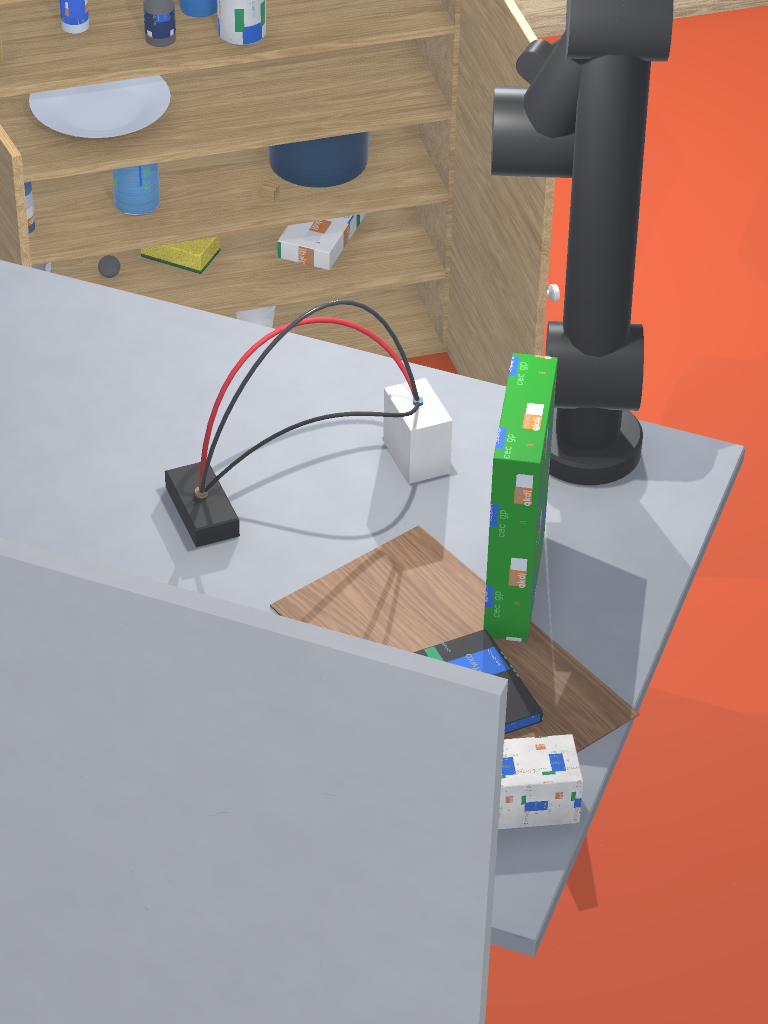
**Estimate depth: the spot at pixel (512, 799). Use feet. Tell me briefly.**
9.4 feet.

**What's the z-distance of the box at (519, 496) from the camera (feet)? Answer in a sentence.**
The box at (519, 496) sits about 9.7 feet away.

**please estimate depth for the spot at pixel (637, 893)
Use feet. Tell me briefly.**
Roughly 12.2 feet.

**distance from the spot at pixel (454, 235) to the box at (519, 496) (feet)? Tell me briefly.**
Around 5.0 feet, point to point.

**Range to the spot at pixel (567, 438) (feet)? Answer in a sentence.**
The camera is 10.8 feet from the spot at pixel (567, 438).

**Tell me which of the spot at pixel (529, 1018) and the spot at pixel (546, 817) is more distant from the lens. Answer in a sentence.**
The more distant is the spot at pixel (529, 1018).

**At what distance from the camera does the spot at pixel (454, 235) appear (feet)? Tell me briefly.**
Estimated at 14.4 feet.

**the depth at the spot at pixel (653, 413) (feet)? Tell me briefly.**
Looks like 14.7 feet.

